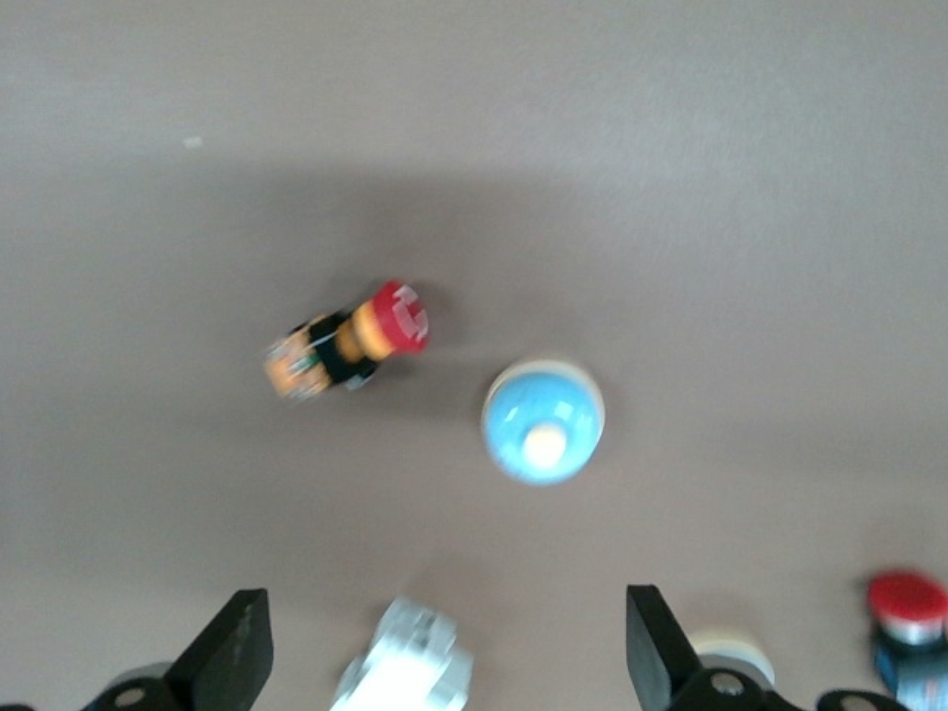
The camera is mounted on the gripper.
Would moving the gripper 0.2m in its pointing direction leave it still before the red-and-blue button located at (x=914, y=625)?
A: Yes
B: No
B
To center the gripper on the red-and-blue button located at (x=914, y=625), go left or right?
A: right
B: left
A
